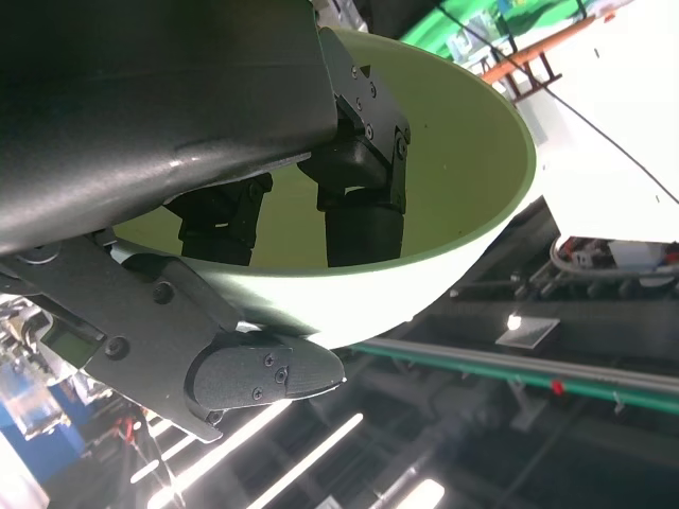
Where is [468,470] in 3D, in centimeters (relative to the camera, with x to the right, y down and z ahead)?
(100.8, 177.9, 341.3)

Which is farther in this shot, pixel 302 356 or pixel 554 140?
pixel 554 140

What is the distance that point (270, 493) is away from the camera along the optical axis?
434.0cm

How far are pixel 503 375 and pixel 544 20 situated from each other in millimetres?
3361

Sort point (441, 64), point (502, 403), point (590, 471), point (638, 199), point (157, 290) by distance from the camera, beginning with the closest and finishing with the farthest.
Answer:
point (157, 290) → point (441, 64) → point (638, 199) → point (590, 471) → point (502, 403)

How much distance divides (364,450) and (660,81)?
3.83m

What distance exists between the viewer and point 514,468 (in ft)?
10.62

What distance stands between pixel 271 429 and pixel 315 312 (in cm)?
551.3

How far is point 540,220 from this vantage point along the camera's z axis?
18.410 ft

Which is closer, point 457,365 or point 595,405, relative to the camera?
point 595,405

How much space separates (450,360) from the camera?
432.2 centimetres

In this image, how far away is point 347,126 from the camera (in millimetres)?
114

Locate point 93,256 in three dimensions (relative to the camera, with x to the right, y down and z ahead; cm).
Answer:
(-4.6, 0.0, 7.6)

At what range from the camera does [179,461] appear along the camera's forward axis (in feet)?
14.30

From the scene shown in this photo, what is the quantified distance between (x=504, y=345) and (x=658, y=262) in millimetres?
1843

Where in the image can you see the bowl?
(446, 159)

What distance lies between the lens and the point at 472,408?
3906mm

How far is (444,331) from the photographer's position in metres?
5.01
